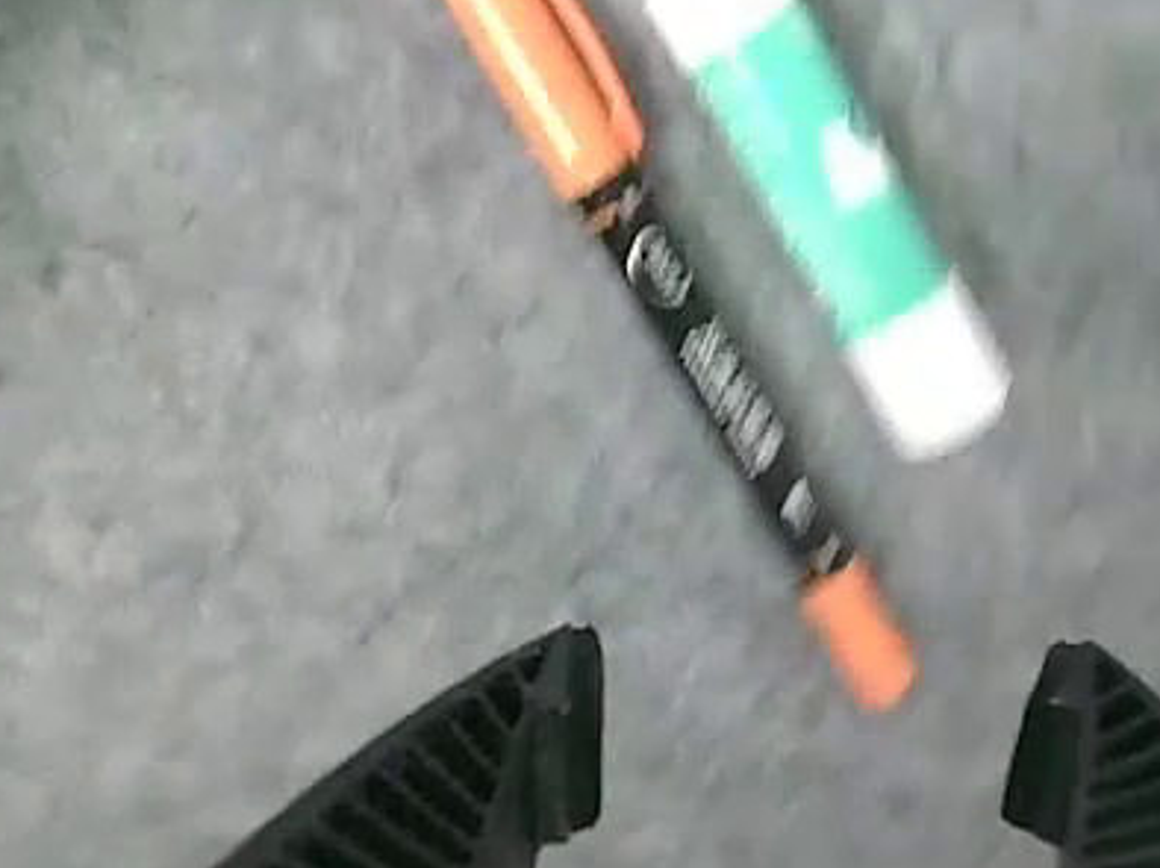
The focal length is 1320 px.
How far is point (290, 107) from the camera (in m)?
0.208
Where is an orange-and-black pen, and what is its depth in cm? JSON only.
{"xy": [675, 325], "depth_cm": 21.6}
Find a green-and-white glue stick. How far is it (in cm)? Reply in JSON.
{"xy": [819, 192], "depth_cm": 20.3}
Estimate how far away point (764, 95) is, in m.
0.200
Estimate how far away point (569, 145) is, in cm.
20.2
